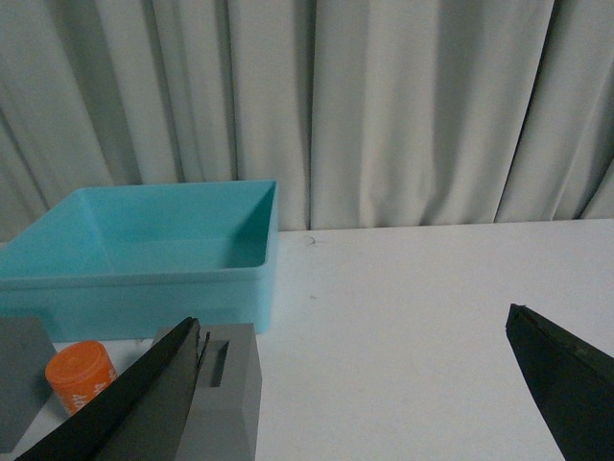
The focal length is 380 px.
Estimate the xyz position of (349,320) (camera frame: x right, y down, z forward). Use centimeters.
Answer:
(5.2, 10.5, 47.3)

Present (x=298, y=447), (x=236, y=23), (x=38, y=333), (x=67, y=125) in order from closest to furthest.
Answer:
(x=298, y=447)
(x=38, y=333)
(x=236, y=23)
(x=67, y=125)

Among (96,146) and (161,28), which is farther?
(96,146)

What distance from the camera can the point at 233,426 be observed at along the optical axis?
28.2 centimetres

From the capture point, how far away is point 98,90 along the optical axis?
1.772 feet

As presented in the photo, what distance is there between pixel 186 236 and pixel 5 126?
29.9 centimetres

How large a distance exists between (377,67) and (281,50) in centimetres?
12.9

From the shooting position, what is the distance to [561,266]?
551 mm

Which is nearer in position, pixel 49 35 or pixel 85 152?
pixel 49 35

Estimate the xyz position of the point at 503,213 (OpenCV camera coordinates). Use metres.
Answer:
(0.337, -0.037, 0.655)

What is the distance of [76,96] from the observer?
1.741 ft

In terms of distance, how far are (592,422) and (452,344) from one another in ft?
1.267

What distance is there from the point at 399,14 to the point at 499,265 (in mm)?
372

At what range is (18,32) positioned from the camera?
0.480 meters

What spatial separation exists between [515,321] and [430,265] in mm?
486

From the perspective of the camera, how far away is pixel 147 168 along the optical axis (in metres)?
0.579

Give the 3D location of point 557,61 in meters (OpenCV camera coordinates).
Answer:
(0.333, -0.230, 0.504)

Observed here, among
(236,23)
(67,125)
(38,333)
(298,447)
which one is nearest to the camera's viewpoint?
(298,447)

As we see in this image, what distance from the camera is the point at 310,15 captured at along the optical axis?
487 millimetres

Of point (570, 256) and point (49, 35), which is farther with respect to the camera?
point (570, 256)

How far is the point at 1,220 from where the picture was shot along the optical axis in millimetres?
643

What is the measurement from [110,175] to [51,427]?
37.7cm

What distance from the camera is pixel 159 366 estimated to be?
79 millimetres
